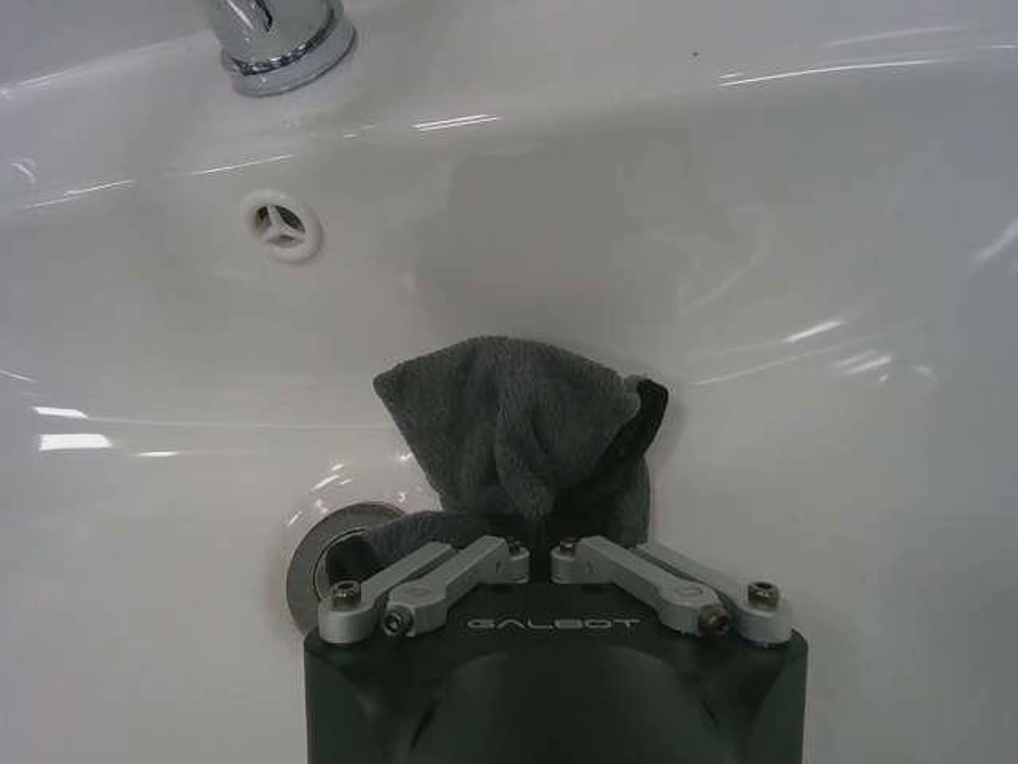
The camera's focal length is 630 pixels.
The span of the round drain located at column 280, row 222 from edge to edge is 0.029m.
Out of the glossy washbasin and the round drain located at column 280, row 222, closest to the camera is the glossy washbasin.
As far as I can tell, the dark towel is 0.195m from the camera.
